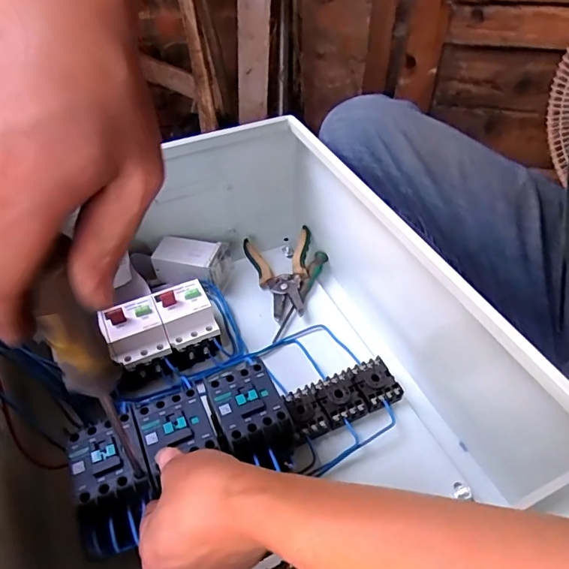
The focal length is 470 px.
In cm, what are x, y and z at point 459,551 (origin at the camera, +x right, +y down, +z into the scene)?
(6.8, 10.4, 18.2)

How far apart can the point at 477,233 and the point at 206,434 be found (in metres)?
0.345

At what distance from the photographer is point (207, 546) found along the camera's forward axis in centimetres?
27.9

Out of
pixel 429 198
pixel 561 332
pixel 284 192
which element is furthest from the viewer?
pixel 284 192

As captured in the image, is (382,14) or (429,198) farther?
(382,14)

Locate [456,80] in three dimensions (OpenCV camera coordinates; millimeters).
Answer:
(410, -485, 1117)

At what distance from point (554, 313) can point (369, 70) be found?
0.998 metres

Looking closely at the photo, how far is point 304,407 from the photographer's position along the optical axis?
48.4 cm

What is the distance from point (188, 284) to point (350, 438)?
0.242 meters

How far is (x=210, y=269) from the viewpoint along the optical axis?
596mm

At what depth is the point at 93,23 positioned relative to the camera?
167 millimetres

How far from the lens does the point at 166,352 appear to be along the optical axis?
1.651ft

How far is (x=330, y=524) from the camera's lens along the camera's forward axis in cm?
22.1

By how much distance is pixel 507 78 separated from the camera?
3.511ft

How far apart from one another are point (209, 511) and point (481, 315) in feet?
0.840

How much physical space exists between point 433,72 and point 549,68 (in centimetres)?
24.5

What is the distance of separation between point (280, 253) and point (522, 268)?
1.046ft

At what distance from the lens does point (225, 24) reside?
52.50 inches

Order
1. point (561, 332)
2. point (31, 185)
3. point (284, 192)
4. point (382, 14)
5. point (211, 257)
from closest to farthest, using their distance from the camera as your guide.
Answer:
point (31, 185)
point (561, 332)
point (211, 257)
point (284, 192)
point (382, 14)

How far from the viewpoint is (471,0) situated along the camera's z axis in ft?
3.214

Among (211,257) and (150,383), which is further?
(211,257)

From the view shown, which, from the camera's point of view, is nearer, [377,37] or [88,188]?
[88,188]

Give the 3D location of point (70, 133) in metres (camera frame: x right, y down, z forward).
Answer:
(-0.071, -0.050, 0.156)
